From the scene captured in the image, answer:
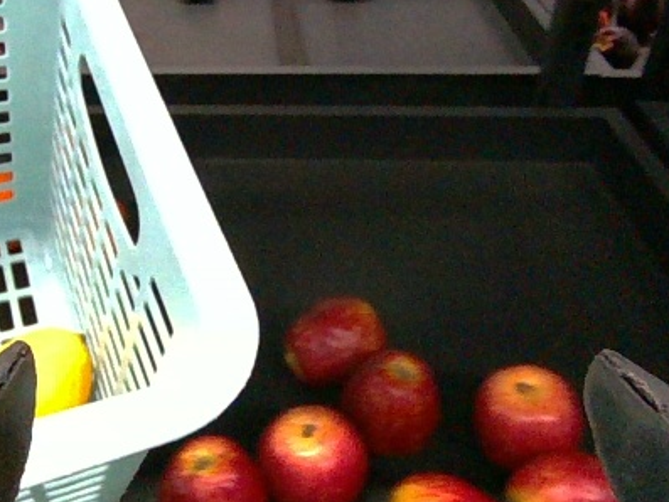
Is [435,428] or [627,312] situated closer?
[435,428]

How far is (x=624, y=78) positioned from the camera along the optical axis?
91.5cm

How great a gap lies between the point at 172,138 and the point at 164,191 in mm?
26

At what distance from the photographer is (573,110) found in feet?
2.92

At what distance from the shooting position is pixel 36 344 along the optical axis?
0.33 m

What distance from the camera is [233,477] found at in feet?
1.39

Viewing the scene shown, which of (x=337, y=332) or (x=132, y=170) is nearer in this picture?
(x=132, y=170)

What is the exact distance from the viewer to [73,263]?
1.171ft

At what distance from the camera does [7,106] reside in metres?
0.36

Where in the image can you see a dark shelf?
(390, 17)

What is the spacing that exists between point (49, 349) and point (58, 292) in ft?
0.21

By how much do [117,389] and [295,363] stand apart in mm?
167

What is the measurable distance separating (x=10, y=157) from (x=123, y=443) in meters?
0.27

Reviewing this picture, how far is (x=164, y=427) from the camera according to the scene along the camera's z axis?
179 mm

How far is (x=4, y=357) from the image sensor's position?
0.09m

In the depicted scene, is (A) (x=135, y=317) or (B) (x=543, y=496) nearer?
(A) (x=135, y=317)

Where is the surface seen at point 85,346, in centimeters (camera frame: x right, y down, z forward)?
(-13.4, 5.1, 34.9)

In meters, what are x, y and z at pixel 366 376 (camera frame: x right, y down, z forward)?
(0.022, 0.092, 0.502)
